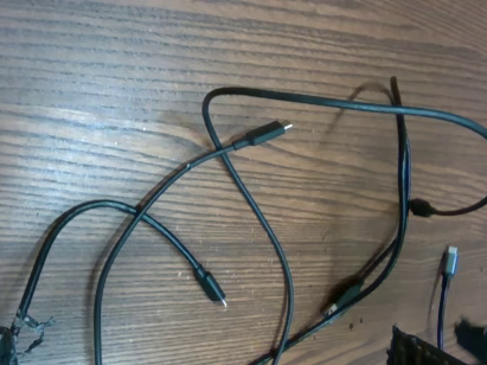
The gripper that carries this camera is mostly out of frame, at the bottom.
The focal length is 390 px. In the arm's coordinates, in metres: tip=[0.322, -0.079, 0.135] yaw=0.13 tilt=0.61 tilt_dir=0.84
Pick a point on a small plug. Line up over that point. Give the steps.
Small plug: pixel (207, 282)
Going straight down, the gripper lands at: (87, 253)
Offset right in the image ≈ 0.077 m
Offset up in the image ≈ -0.024 m
Image right, in the arm's axes = (cos(yaw), sin(yaw)) = (cos(0.13), sin(0.13)) = (0.992, 0.130)
Image up, in the arm's axes = (-sin(yaw), cos(yaw)) = (-0.130, 0.992)
Move = offset right * image right + offset up * image up = 0.077 * (0.992, 0.130) + (-0.024) * (-0.130, 0.992) = (0.080, -0.014) m
New position = tip + move = (0.322, -0.079) + (0.080, -0.014) = (0.402, -0.093) m
Length of the move = sqrt(0.080^2 + (-0.014)^2) = 0.081 m
Lined up before moving (within 0.02 m)? 0.081 >= 0.02, so no
